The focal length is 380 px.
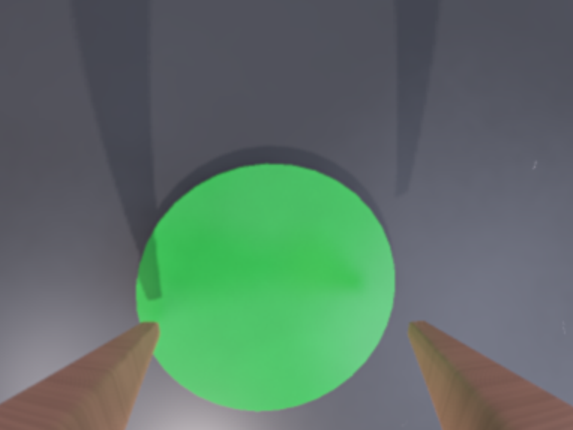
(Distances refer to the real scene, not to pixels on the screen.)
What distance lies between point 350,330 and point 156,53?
0.402 feet

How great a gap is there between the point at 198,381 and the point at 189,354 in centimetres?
1.2

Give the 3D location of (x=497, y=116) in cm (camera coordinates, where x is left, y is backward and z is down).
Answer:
(-9.3, -14.6, -4.4)

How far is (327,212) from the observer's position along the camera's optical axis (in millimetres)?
131

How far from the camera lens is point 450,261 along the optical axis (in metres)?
0.150

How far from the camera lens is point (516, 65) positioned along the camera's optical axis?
146mm

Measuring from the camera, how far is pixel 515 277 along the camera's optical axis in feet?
0.525

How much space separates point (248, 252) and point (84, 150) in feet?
0.218

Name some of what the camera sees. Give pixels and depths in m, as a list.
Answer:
- coaster (266,286): 0.130 m

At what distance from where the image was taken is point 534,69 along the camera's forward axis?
0.149 meters

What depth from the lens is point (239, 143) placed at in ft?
0.413

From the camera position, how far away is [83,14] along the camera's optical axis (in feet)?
0.354

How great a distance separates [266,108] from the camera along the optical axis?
0.126 m

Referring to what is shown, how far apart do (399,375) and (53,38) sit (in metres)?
0.193

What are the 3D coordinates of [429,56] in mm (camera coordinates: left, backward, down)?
(-57, -136, -64)

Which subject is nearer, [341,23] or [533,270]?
[341,23]
